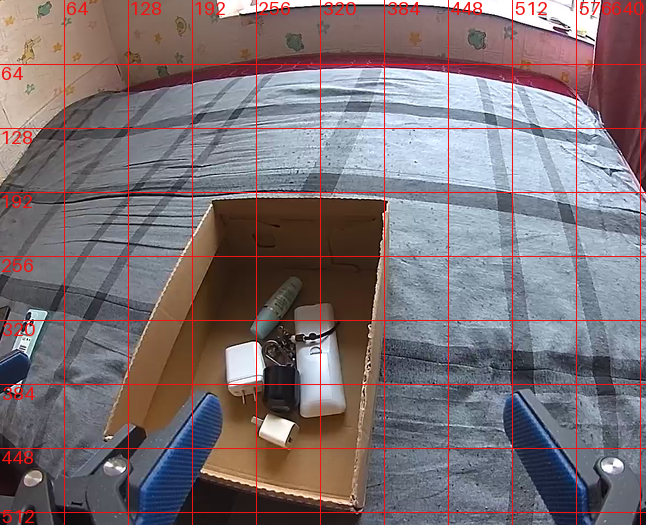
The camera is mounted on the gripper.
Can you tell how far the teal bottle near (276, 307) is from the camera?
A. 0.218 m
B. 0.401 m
B
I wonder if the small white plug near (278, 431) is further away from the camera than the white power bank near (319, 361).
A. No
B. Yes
A
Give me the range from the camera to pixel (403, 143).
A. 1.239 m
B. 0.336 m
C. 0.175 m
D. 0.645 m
D
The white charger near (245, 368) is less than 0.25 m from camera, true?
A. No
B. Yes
A
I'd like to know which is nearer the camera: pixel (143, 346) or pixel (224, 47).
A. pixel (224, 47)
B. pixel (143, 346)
B
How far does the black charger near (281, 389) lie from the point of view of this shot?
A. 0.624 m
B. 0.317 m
B
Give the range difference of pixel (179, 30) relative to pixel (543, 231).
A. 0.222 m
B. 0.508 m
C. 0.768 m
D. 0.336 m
C
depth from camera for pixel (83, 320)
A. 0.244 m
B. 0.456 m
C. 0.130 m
B
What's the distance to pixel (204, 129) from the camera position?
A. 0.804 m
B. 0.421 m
A
